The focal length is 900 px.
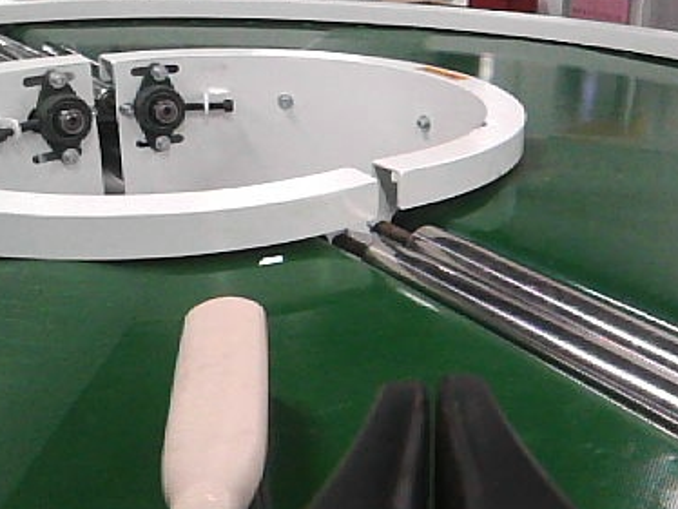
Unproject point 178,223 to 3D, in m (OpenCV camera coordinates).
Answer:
(-0.105, -0.021, 0.606)

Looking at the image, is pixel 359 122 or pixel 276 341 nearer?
pixel 276 341

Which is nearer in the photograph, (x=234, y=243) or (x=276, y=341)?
(x=276, y=341)

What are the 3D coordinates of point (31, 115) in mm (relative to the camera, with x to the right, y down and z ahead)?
(-335, -154, 1020)

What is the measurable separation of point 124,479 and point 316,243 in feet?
0.906

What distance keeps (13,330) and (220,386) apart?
216 millimetres

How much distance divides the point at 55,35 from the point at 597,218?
103.0cm

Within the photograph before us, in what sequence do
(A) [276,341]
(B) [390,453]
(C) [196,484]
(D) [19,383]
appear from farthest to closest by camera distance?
1. (A) [276,341]
2. (D) [19,383]
3. (C) [196,484]
4. (B) [390,453]

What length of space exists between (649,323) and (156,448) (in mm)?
300

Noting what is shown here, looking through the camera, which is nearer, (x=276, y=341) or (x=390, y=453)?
(x=390, y=453)

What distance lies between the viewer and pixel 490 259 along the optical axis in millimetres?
627

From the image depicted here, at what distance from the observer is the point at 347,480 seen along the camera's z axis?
0.091 meters

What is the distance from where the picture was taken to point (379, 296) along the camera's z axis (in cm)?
57.2

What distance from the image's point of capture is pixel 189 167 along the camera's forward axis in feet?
3.773

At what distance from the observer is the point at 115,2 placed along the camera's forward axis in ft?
5.194

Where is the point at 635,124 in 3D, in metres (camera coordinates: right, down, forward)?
(0.338, -0.149, 0.994)

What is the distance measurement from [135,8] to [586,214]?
3.650 feet

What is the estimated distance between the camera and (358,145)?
1.108 metres

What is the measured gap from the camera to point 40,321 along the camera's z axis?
1.774 ft

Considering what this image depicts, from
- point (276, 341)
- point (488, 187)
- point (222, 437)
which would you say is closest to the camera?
point (222, 437)

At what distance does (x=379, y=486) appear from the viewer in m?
0.088

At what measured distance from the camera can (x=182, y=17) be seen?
5.350ft

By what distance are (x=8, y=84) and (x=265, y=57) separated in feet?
0.978
